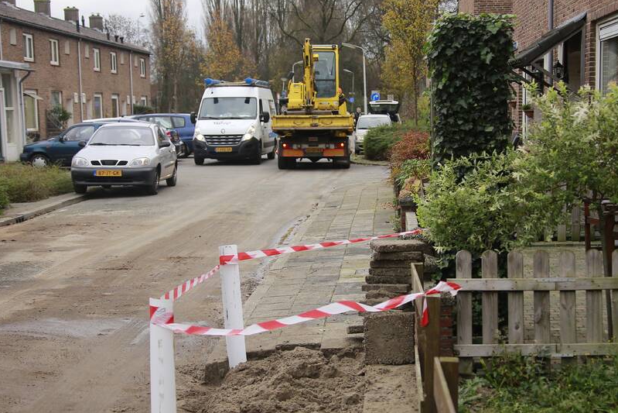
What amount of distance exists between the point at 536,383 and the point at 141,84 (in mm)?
55225

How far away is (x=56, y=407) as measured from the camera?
19.6 feet

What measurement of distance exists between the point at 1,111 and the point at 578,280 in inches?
1157

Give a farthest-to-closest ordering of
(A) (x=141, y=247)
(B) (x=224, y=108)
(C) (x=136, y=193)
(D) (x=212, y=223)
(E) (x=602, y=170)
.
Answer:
(B) (x=224, y=108) > (C) (x=136, y=193) > (D) (x=212, y=223) > (A) (x=141, y=247) > (E) (x=602, y=170)

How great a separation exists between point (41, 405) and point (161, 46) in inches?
2289

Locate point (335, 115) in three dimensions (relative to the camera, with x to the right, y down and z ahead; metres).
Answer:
(0.86, -2.96, 27.90)

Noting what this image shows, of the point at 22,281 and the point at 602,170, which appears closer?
the point at 602,170

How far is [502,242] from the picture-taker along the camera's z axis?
5.67 metres

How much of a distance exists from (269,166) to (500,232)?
24.6 m

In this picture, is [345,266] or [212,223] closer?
[345,266]

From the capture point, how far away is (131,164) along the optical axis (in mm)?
20119

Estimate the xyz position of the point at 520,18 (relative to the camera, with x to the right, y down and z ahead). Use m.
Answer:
(5.21, -4.60, 20.98)

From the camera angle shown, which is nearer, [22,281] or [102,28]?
[22,281]

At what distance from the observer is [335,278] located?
9.62 metres

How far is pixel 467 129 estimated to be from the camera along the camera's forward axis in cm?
690

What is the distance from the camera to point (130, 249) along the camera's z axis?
13.0 meters

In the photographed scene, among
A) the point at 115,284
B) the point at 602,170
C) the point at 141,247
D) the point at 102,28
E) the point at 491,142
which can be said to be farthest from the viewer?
the point at 102,28

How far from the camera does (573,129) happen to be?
550 cm

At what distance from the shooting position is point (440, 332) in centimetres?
512

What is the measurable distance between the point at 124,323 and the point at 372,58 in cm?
5920

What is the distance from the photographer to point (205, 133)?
100 ft

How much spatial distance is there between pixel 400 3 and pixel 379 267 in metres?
29.5

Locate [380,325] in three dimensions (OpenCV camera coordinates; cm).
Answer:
(48, 80, 575)
